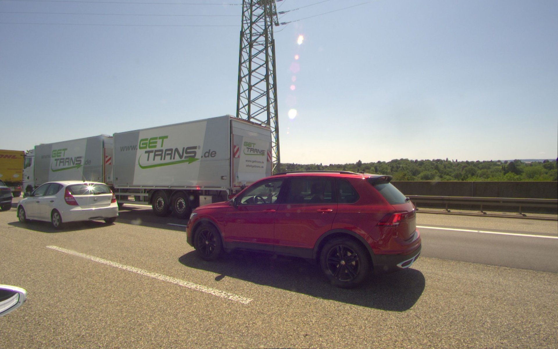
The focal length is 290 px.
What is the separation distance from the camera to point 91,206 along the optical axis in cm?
924

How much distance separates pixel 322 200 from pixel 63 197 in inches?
341

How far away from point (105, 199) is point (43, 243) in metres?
2.91

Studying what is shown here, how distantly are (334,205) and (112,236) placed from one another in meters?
6.54

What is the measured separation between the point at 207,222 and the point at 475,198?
39.3ft

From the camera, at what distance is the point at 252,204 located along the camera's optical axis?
16.1ft

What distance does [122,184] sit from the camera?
13.3m

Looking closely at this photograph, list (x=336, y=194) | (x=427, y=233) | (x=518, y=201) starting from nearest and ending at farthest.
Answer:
(x=336, y=194) < (x=427, y=233) < (x=518, y=201)

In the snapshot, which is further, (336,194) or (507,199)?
(507,199)

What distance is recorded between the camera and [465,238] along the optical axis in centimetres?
754

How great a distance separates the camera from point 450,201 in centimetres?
1289

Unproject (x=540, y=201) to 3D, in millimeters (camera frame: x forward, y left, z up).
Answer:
(11269, -10306, -803)

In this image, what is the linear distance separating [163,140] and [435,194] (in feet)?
42.8

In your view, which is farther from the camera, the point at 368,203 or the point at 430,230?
the point at 430,230

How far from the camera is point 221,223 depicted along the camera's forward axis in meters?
5.14

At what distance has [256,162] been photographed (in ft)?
35.9

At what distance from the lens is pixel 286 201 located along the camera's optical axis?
467 cm

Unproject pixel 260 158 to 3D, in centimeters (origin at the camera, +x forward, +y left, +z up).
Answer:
(1118, 74, 82)

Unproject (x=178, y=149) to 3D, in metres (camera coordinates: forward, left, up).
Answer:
(11.24, 3.96, 1.14)

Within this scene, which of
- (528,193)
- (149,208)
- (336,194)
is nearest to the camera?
(336,194)

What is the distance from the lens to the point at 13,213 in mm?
12676

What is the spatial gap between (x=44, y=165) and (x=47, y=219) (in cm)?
1139

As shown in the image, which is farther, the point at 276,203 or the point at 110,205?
the point at 110,205
